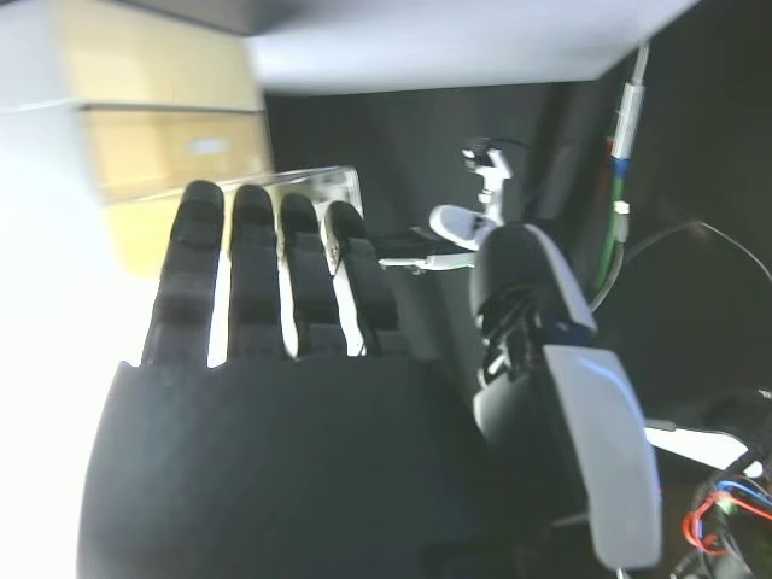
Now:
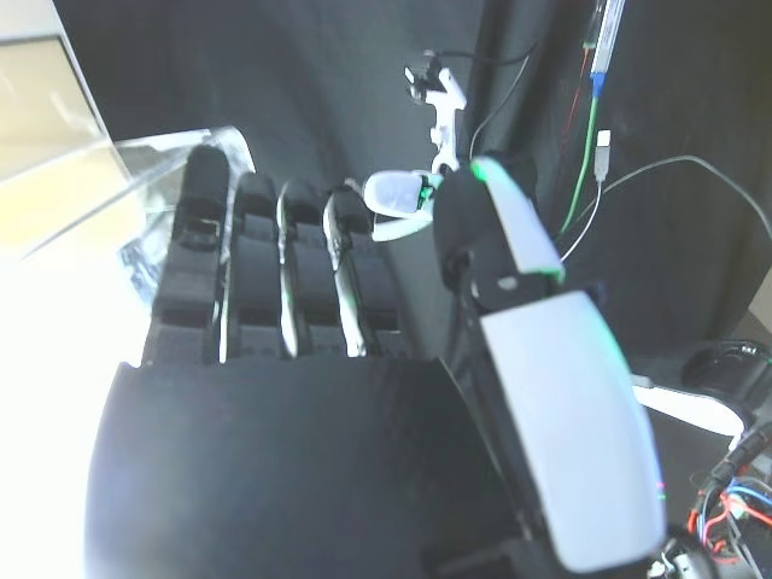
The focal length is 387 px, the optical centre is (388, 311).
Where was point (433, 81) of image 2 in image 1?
[485, 157]
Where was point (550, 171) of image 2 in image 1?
[595, 248]
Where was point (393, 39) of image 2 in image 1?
[465, 132]
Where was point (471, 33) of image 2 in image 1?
[528, 131]
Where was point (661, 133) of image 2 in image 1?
[703, 222]
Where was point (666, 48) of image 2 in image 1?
[703, 150]
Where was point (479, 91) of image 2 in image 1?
[533, 172]
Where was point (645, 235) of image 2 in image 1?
[692, 318]
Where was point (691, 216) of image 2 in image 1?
[739, 303]
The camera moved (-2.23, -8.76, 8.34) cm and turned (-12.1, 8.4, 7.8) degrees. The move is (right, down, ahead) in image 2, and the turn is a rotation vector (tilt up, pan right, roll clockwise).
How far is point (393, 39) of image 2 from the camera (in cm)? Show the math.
In image 1: (465, 132)
Lens distortion: too large to triangulate
Estimated depth: about 59.0 cm
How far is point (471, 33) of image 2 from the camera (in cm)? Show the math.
In image 1: (528, 131)
Lens distortion: too large to triangulate
Estimated depth: about 57.5 cm
